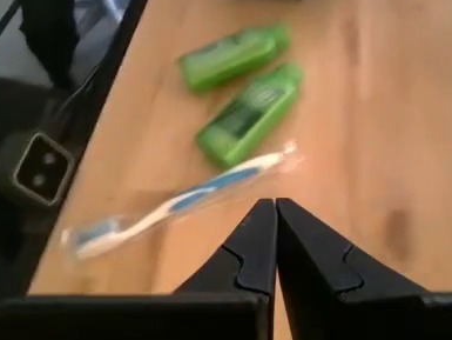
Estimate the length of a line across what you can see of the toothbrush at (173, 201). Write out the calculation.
Real size ~ 15.5 cm
Edge pixels: (75, 251), (268, 154)
Apparent size = sqrt((268 - 75)**2 + (251 - 154)**2) = 216 px
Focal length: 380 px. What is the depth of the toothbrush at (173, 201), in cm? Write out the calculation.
Depth = focal length * real size / apparent size = 380 * 15.5 / 216 = 27.3 cm
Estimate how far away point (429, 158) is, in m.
0.259
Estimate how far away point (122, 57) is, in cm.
38.3
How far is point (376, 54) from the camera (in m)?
0.320
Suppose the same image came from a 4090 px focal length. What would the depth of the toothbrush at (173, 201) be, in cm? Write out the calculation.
Depth = focal length * real size / apparent size = 4090 * 15.5 / 216 = 293.5 cm
